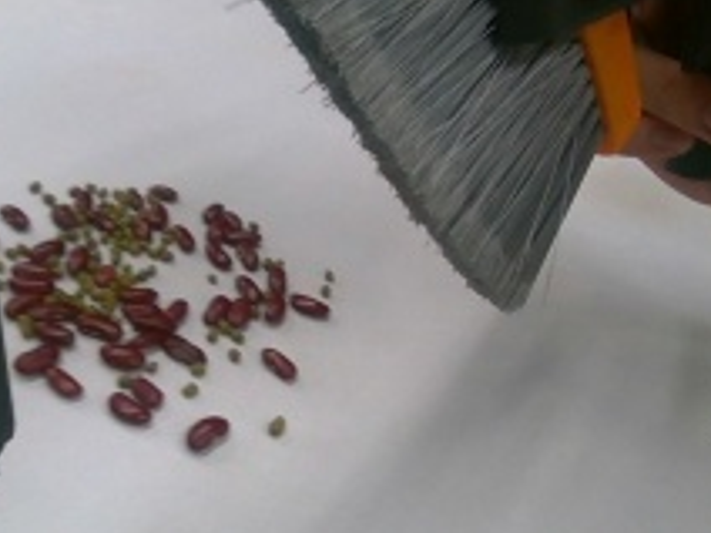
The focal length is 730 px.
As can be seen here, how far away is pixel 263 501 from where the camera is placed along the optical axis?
218 mm

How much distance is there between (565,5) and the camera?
16.9 cm

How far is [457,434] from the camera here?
0.870 feet

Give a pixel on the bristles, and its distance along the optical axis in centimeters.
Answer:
(451, 85), 17.1 centimeters

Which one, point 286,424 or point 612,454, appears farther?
point 612,454

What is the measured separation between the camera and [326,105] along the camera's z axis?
1.526ft

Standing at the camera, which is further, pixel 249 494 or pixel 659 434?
pixel 659 434

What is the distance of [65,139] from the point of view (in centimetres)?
34.6

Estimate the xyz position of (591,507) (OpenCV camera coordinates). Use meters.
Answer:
(0.081, 0.083, 0.256)

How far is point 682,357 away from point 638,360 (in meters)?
0.027

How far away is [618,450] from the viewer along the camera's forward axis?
28.3 cm

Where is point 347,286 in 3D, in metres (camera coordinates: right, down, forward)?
(-0.004, 0.009, 0.317)

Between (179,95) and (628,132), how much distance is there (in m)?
0.273

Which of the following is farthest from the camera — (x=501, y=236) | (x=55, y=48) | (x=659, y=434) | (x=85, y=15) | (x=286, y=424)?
(x=85, y=15)

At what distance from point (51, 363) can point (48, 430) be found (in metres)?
0.027

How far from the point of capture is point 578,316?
35.1 centimetres

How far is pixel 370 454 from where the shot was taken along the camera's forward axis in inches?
9.65

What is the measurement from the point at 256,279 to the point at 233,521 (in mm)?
116
